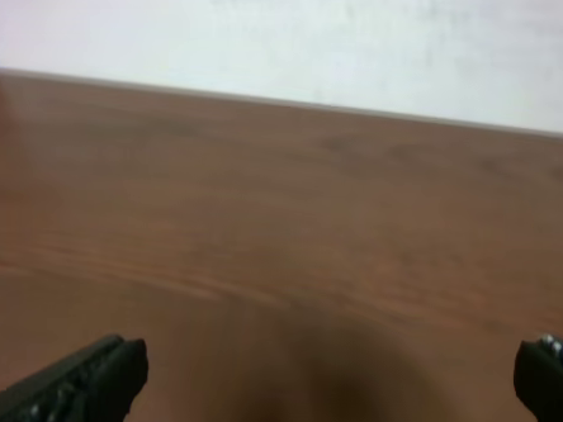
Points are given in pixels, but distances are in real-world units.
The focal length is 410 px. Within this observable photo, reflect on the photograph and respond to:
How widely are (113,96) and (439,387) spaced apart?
0.554m

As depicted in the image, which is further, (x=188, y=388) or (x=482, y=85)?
(x=482, y=85)

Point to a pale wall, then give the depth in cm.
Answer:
[368, 36], 52.2 cm

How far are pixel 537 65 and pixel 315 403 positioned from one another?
1.629 feet

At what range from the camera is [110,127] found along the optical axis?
54.8 centimetres

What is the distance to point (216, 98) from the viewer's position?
24.02 inches

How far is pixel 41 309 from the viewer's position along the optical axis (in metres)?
0.344

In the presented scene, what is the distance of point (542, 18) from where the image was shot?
46.3 cm

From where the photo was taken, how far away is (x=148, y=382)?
296 millimetres

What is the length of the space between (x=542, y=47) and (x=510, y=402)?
17.22 inches

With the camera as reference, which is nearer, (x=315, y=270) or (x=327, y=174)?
(x=315, y=270)

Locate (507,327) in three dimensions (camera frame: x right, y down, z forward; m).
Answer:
(0.186, 0.096, 0.317)

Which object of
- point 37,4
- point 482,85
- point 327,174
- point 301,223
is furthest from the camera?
point 37,4

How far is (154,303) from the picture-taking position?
0.346 metres

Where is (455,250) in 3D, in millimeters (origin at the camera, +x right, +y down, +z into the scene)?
(170, 38, 383)

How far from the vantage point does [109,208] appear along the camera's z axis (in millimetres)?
433

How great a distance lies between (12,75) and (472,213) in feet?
2.213

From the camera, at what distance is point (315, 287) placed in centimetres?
35.5
